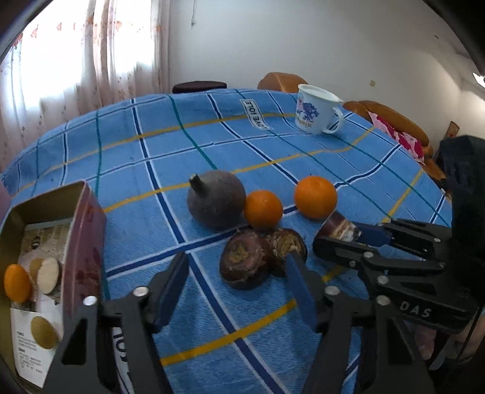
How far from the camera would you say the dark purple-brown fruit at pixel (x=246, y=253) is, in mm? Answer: 120 millimeters
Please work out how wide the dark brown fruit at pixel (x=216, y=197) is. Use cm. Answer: 4.7 centimeters
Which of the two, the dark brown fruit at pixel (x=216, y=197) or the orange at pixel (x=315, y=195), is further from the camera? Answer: The orange
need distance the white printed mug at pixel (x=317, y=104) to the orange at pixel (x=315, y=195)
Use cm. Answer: 25.8 centimeters
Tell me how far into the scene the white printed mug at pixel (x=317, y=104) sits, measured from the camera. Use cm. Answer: 30.8 centimeters
